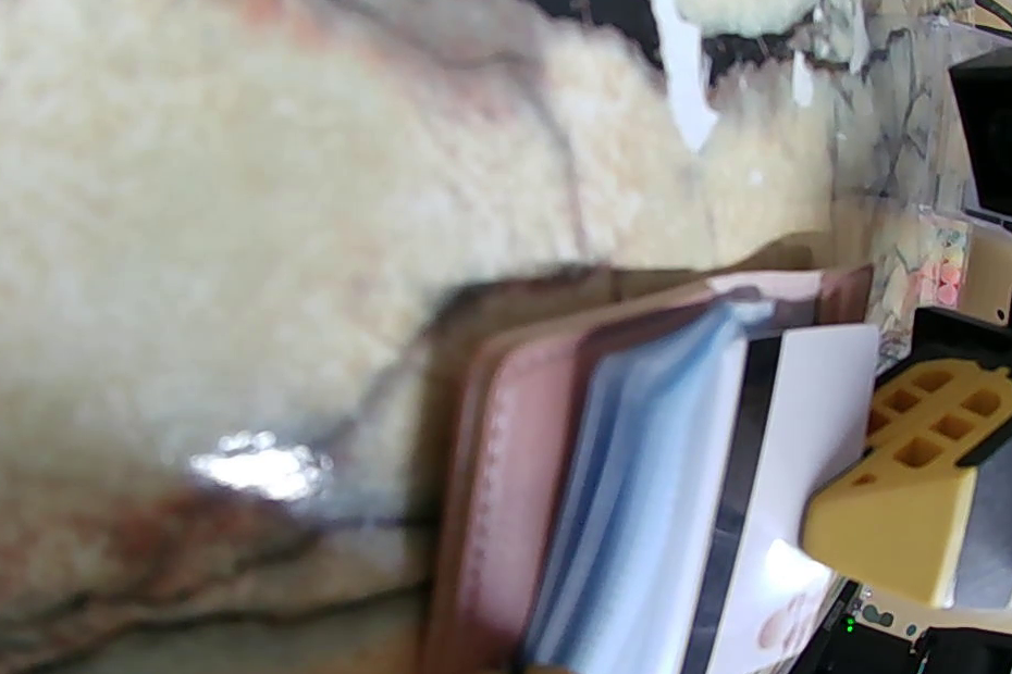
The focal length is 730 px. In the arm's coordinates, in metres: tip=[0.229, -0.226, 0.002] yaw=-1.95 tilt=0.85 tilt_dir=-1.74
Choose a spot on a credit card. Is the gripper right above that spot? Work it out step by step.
Credit card: pixel (817, 411)
Spot straight below the gripper: (473, 672)
Error right in the picture ≈ 0.080 m
Error up in the picture ≈ 0.018 m
Picture right, in the arm's axes = (cos(yaw), sin(yaw)) = (cos(-1.95), sin(-1.95)) = (-0.370, -0.929)
Picture up, in the arm's axes = (-sin(yaw), cos(yaw)) = (0.929, -0.370)
Move = error right × picture right + error up × picture up = 0.080 × (-0.370, -0.929) + 0.018 × (0.929, -0.370) = (-0.013, -0.081) m
New position = tip + move = (0.229, -0.226) + (-0.013, -0.081) = (0.216, -0.307) m
Length of the move = √((-0.013)² + (-0.081)²) = 0.082 m
Lined up (within 0.02 m)? 0.082 ≥ 0.02, so no
